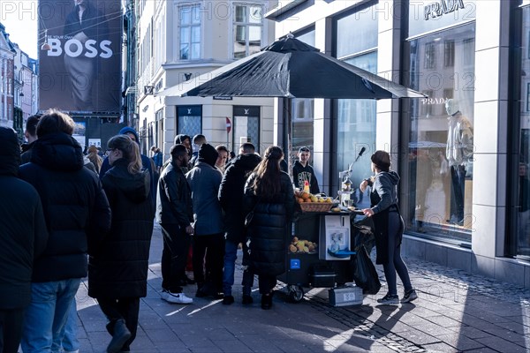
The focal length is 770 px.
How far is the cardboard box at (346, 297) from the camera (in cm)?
871.9
